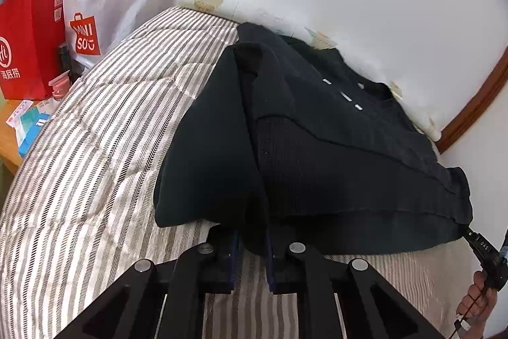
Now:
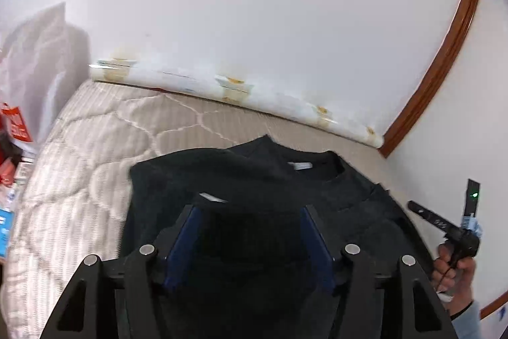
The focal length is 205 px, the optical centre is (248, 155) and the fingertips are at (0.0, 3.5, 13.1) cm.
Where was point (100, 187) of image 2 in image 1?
[188, 79]
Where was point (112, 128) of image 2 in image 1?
[203, 40]
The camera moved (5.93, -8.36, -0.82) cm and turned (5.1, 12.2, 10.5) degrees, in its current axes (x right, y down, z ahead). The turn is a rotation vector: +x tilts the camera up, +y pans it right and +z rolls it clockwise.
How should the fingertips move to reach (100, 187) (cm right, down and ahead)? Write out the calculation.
In image 1: (188, 79)
Lens distortion: too large to triangulate
Estimated depth ≈ 19.2 cm
Right of the camera ≈ -17.4 cm
Down from the camera ≈ 3.7 cm
From the fingertips = (right, down, depth) - fingertips = (-17.4, 3.7, 19.2) - (0.0, 3.5, 13.1) = (-17.4, 0.2, 6.1) cm
Between the fingers? no
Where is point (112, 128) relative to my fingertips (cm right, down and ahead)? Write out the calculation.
In image 1: (203, 40)
Lens distortion: too large to triangulate
Estimated depth ≈ 25.6 cm
Right of the camera ≈ -20.5 cm
Down from the camera ≈ -4.0 cm
From the fingertips = (right, down, depth) - fingertips = (-20.5, -4.0, 25.6) - (0.0, 3.5, 13.1) = (-20.5, -7.5, 12.5) cm
Between the fingers? no
